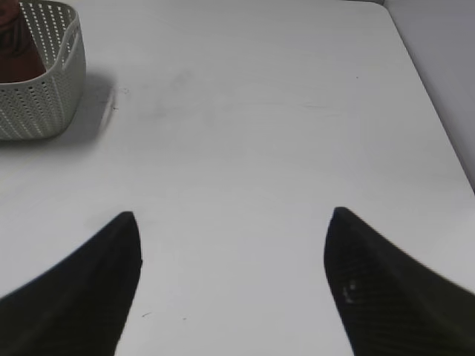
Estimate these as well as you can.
Which vertical way does the arm shift, in its camera's picture, to aim straight at the cola at (16, 52)? Answer in a sentence.
=> Nudge it up.
Tell me how much farther the gripper must advance to line up with the cola at (16, 52). Answer in inches. Tell me briefly.
=> 10.2 inches ahead.
distance left right from fingers to the cola at (16, 52), in inches? Tell me briefly.
=> For the cola at (16, 52): 7.8 inches to the left.
